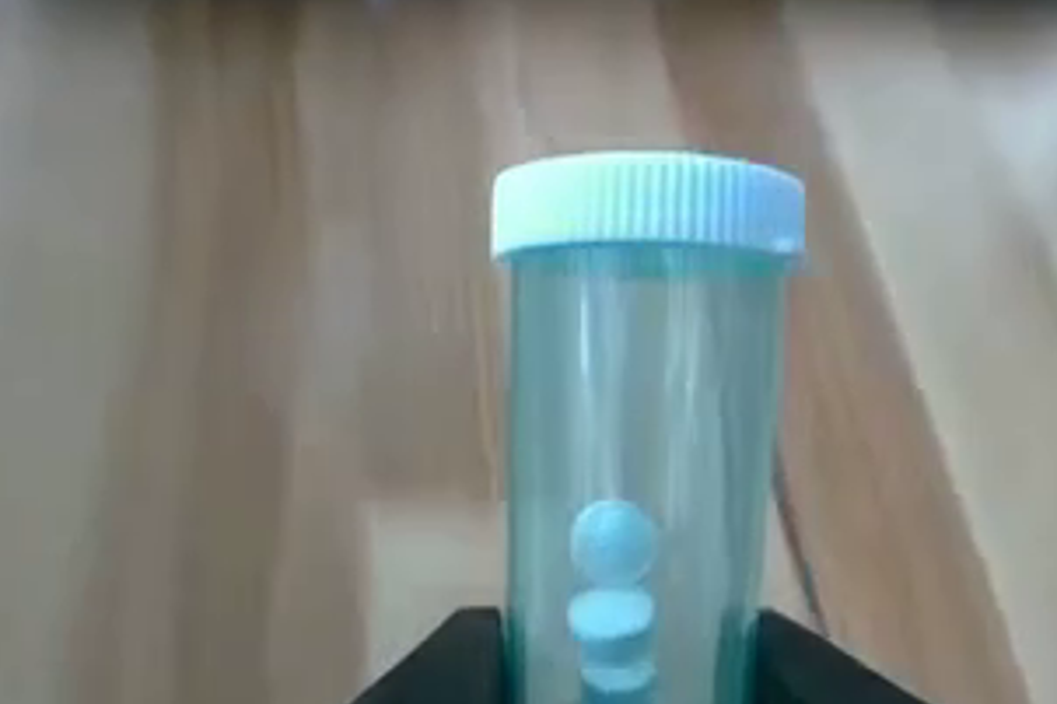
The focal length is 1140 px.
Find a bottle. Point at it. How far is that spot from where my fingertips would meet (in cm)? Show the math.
Where the fingertips would meet: at (638, 667), depth ≈ 11.0 cm
Bottle: at (645, 236), depth ≈ 8.8 cm
Ahead = object depth - fingertip depth = 8.8 - 11.0 = -2.2 cm
Right of the fingertips ≈ -0.1 cm
Down from the fingertips ≈ -3.7 cm
Distance = √(ahead² + right² + down²) = √((-2.2)² + (-0.1)² + (-3.7)²) = 4.3 cm
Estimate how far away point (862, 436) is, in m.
0.258
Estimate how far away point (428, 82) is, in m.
0.309
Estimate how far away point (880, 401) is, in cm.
26.5
